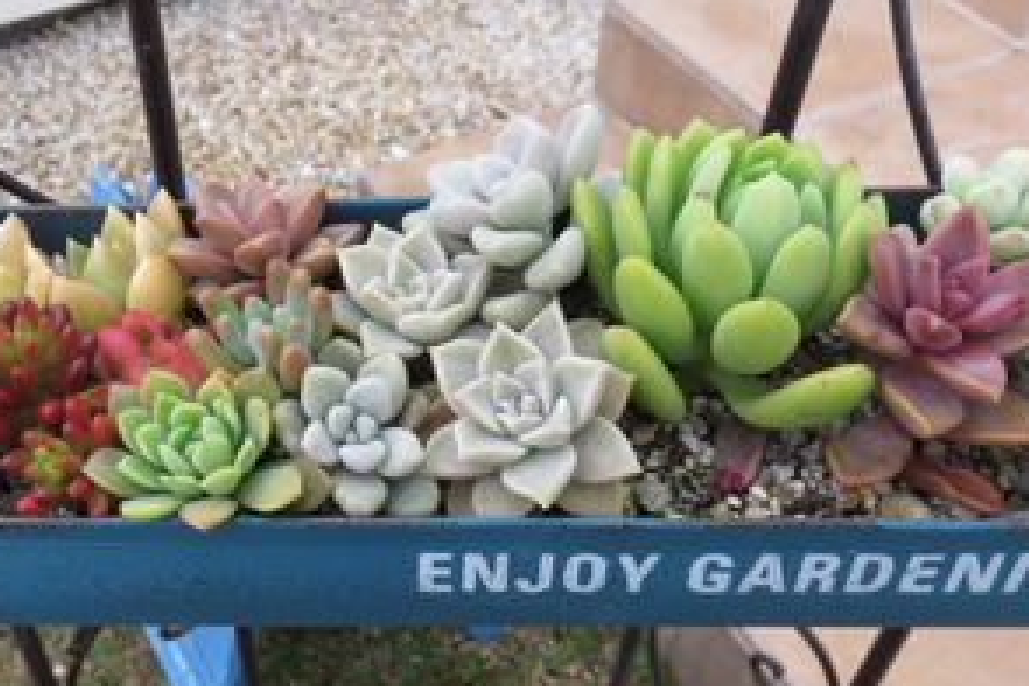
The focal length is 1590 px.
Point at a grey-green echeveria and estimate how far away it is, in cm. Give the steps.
Location: (201, 449)
Edge pixels: (99, 449), (327, 477)
Apparent size = √((327 - 99)² + (477 - 449)²) = 230 px
Physical size ≈ 6.4 cm
Depth = focal length · physical size / apparent size = 1590 · 6.4 / 230 = 44.2 cm
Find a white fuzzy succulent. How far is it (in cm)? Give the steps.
Location: (519, 211)
Edge pixels: (484, 316), (582, 106)
Apparent size = √((582 - 484)² + (316 - 106)²) = 232 px
Physical size ≈ 6.9 cm
Depth = focal length · physical size / apparent size = 1590 · 6.9 / 232 = 47.3 cm
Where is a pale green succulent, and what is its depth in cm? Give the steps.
Location: (729, 271)
Edge pixels: (638, 134), (824, 421)
Apparent size = √((824 - 638)² + (421 - 134)²) = 342 px
Physical size ≈ 9.6 cm
Depth = focal length · physical size / apparent size = 1590 · 9.6 / 342 = 44.6 cm
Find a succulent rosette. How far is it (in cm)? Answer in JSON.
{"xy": [950, 320], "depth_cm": 43.5}
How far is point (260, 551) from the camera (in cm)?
45.3
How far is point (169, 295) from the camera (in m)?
0.494
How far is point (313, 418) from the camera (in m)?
0.462
